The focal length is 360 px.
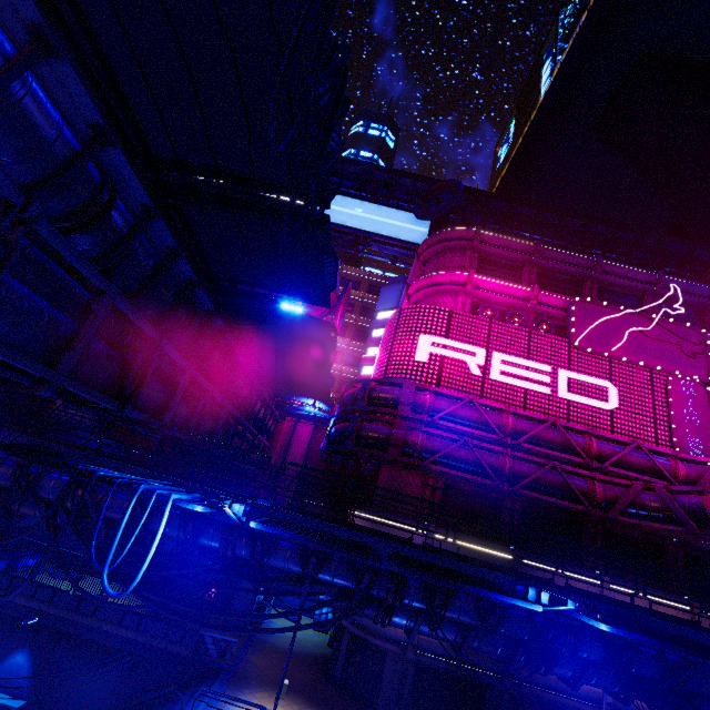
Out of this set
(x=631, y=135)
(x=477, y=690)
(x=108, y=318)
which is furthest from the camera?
(x=631, y=135)

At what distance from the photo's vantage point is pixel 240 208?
341 inches

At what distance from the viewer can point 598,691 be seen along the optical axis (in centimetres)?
1806

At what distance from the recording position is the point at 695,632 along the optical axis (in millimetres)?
9156

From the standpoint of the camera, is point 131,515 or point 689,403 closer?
point 131,515

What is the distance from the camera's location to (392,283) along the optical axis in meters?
46.6

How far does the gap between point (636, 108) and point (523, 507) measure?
165 ft

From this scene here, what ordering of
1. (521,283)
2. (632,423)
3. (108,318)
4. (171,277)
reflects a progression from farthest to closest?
(521,283)
(632,423)
(171,277)
(108,318)

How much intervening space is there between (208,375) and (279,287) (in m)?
6.34

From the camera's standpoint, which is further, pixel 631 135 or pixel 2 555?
pixel 631 135

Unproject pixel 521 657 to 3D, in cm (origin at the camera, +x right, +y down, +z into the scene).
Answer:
(498, 902, 1059)

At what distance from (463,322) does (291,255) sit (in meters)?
18.0

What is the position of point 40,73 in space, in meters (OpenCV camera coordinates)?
(-5.46, -4.89, 6.17)

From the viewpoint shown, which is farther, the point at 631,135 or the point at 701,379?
the point at 631,135

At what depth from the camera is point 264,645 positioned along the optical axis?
22609 millimetres

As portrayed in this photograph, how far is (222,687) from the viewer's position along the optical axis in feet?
54.9

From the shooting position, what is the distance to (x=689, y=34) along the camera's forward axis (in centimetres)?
3819

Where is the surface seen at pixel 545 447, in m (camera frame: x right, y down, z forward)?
(11.45, 5.57, 21.36)

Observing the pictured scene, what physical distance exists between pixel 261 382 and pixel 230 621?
1681 cm

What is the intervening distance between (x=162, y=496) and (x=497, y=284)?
26534mm

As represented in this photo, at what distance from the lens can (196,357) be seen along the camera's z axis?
1384 cm

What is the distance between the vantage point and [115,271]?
8.69 meters

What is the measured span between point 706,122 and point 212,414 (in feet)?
184
